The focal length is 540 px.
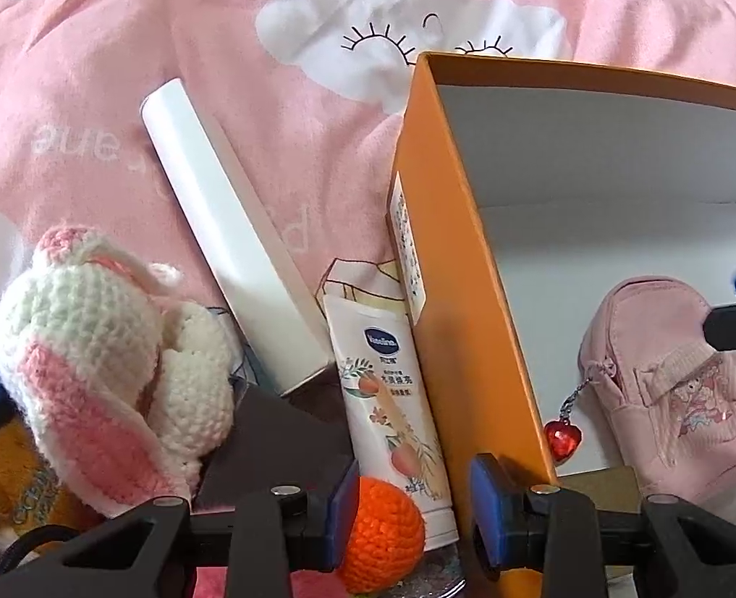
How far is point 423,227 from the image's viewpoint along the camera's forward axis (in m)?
0.23

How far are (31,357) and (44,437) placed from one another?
0.02 metres

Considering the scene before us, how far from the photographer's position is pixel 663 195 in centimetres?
32.3

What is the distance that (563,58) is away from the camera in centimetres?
37.1

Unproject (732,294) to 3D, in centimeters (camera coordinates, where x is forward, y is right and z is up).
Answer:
(30.6, 24.4, 0.8)

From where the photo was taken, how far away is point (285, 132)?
301 millimetres

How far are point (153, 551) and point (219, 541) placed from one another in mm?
19

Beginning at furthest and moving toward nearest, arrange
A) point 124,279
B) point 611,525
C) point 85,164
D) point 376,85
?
point 376,85 > point 85,164 > point 124,279 > point 611,525

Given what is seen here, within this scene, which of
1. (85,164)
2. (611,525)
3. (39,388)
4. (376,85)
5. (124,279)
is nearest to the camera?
(611,525)

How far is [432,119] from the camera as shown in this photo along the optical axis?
0.20 m

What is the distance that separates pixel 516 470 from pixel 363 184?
0.636 feet

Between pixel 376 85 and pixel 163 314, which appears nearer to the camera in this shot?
pixel 163 314

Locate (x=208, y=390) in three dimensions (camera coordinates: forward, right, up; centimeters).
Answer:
(18.3, -5.6, -3.1)

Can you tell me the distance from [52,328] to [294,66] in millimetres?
259

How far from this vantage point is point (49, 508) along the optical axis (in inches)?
5.32

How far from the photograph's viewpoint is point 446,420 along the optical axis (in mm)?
223

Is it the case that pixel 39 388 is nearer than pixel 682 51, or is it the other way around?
pixel 39 388

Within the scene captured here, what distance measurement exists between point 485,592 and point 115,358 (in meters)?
0.16

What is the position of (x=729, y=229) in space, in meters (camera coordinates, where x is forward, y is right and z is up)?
(0.330, 0.262, 0.057)

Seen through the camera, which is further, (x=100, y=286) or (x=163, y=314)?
(x=163, y=314)

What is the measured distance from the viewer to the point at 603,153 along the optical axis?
0.909ft

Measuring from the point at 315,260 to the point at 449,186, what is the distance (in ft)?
0.33

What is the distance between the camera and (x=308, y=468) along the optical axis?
0.679ft
